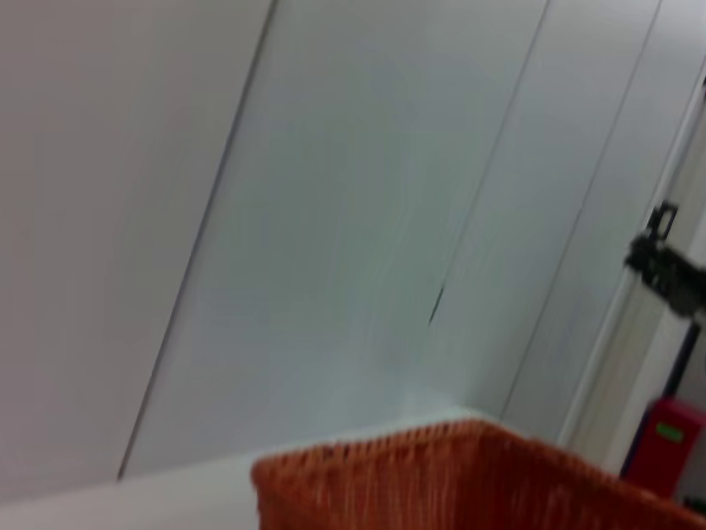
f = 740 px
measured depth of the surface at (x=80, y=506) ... 51.2 centimeters
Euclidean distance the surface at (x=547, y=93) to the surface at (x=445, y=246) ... 20.7 centimeters
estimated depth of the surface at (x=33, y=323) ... 44.6 centimeters
